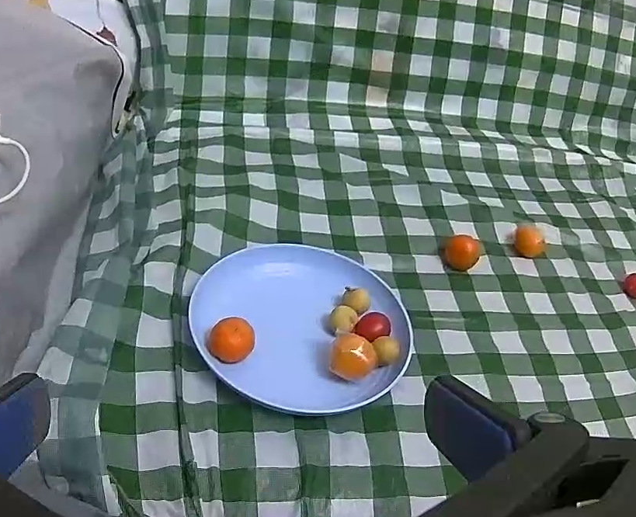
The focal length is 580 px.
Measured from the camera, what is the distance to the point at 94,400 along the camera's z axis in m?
0.364

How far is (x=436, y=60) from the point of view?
2.658ft

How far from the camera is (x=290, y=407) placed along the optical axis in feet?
1.387

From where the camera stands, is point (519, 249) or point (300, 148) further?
point (300, 148)

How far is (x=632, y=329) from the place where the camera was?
1.908 feet

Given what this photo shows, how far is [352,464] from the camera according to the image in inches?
16.42

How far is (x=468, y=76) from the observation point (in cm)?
82.8

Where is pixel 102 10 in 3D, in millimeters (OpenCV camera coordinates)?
(-270, -320, 656)

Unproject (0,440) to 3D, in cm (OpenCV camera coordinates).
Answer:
(-6.4, 3.8, 10.1)

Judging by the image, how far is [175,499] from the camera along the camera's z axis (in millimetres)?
369

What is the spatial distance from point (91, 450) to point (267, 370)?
16.9 cm

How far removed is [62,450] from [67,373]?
0.232ft

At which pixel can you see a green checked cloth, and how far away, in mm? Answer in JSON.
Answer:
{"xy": [413, 72], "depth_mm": 816}

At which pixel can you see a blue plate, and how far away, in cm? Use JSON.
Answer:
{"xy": [281, 282], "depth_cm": 54.6}

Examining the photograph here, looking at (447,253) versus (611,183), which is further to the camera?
(611,183)

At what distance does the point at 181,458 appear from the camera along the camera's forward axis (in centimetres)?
39.2

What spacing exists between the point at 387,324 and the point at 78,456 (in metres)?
0.284

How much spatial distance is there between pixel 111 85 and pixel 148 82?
9.2 cm

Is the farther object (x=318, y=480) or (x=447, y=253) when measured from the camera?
(x=447, y=253)
